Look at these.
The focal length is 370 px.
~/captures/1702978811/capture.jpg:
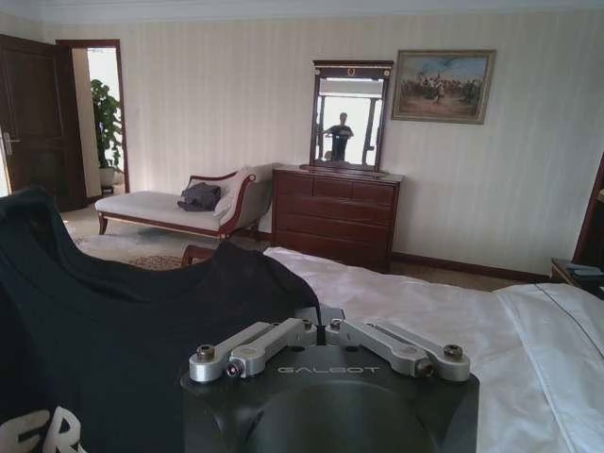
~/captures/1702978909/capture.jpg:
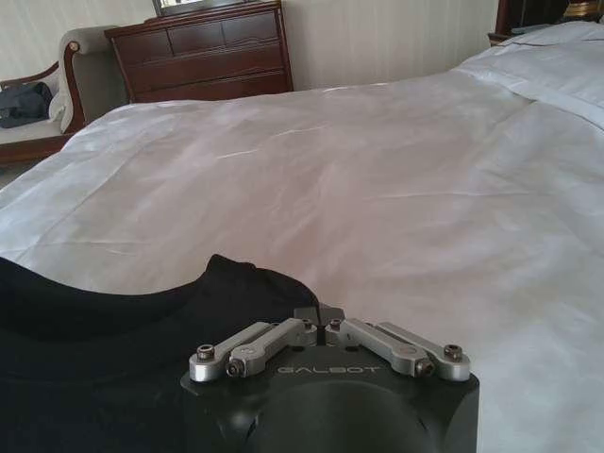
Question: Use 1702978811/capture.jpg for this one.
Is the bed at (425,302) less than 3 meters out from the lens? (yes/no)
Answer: yes

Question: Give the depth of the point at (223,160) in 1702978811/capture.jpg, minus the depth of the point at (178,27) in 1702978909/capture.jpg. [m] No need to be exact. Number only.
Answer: 1.8

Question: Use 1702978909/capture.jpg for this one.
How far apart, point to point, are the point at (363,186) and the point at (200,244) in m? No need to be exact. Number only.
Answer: 0.2

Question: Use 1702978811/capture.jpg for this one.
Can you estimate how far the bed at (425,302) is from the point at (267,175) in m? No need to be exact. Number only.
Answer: 2.2

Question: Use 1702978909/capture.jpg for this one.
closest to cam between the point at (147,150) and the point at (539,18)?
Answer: point at (147,150)

